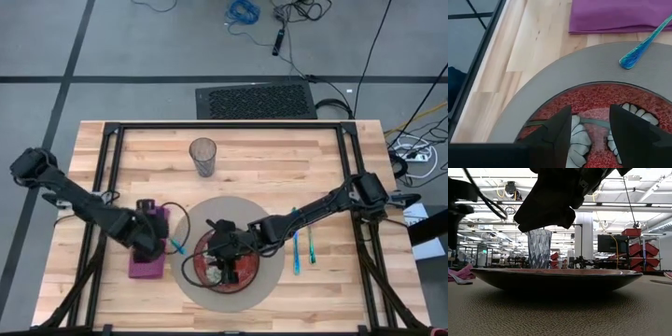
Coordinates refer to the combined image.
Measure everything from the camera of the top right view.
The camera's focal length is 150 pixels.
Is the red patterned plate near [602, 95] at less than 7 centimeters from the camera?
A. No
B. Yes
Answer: A.
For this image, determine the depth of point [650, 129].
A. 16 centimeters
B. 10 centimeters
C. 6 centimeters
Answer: C.
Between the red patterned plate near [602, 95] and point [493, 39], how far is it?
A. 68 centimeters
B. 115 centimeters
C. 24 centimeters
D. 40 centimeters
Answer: C.
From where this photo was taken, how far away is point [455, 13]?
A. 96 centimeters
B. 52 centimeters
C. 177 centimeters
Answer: C.
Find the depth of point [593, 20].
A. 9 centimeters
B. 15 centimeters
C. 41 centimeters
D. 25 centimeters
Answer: D.
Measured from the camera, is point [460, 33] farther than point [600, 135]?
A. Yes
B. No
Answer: A.
